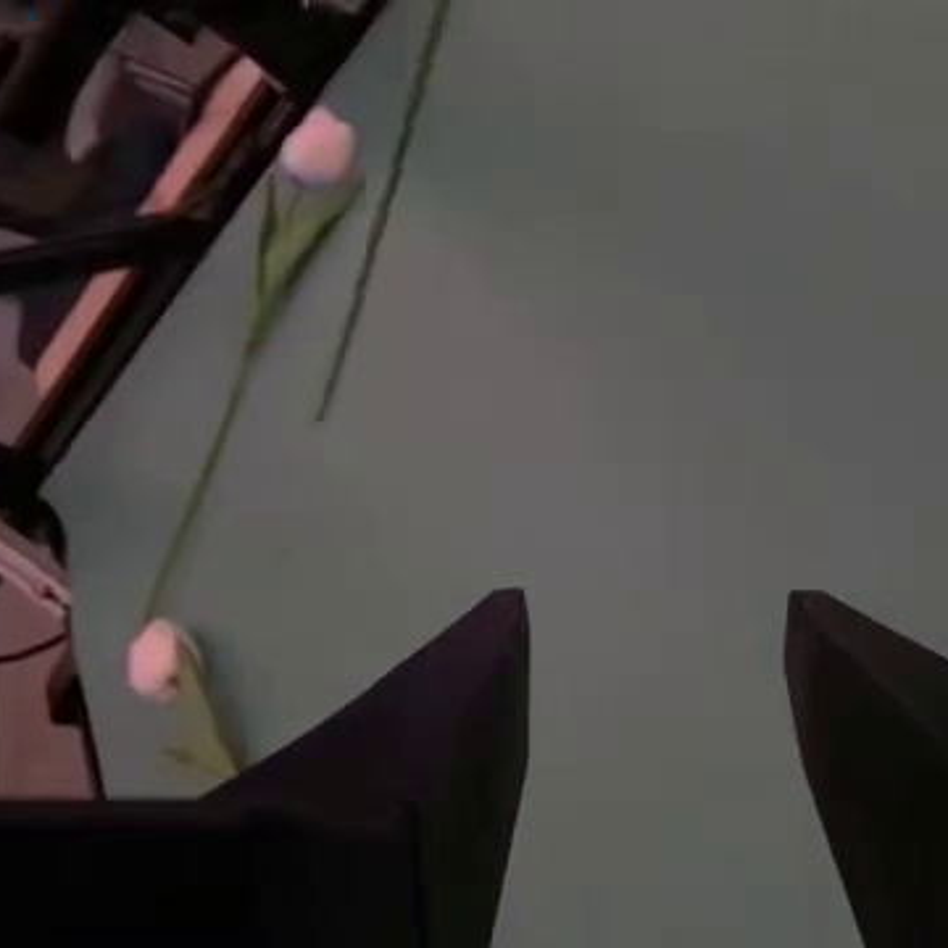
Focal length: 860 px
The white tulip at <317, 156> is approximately 1.5 in in width.
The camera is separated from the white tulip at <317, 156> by 19.2 in.
